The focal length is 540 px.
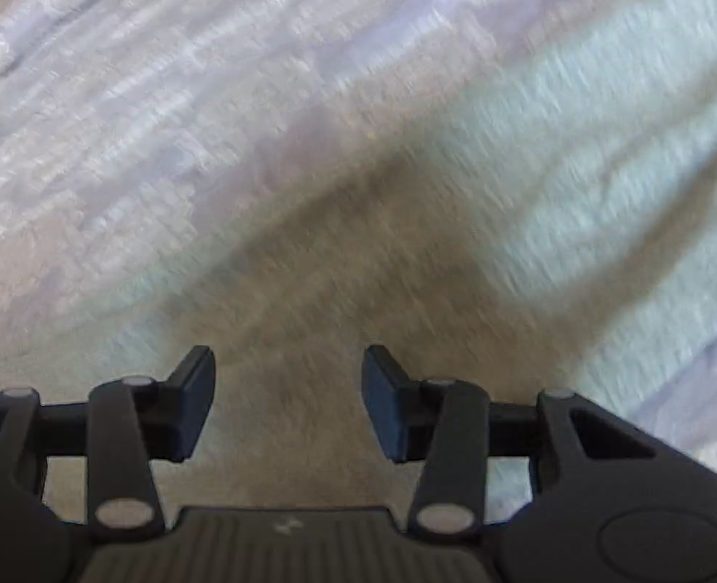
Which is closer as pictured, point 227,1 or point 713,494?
point 713,494

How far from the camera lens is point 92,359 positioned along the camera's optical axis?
24.6 cm

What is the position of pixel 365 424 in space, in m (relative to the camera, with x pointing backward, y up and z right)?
(-0.175, -0.044, 0.003)

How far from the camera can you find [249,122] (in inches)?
12.21

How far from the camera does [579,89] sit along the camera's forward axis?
215 mm

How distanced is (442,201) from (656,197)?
0.280ft

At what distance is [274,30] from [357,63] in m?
0.12

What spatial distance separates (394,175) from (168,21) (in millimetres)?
404

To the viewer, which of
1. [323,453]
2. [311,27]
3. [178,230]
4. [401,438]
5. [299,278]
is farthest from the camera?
[311,27]

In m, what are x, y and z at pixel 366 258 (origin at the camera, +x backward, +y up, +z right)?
(-0.215, 0.013, 0.003)

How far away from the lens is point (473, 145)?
0.23 metres

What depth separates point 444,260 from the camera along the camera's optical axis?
199mm

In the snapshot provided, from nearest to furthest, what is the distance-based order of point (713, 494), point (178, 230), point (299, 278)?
point (713, 494)
point (299, 278)
point (178, 230)

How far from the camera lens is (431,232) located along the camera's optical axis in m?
0.21

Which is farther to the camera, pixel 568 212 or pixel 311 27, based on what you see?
pixel 311 27

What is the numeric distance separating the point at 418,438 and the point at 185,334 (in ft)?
0.52

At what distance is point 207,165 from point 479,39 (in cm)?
17.1

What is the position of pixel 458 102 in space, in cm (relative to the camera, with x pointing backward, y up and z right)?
(-24.3, 8.8, 4.9)

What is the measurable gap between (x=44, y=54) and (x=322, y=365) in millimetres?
784

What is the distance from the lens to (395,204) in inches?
8.86

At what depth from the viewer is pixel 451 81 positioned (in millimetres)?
253

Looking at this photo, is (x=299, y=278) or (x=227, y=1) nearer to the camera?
(x=299, y=278)

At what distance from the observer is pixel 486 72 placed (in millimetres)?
246
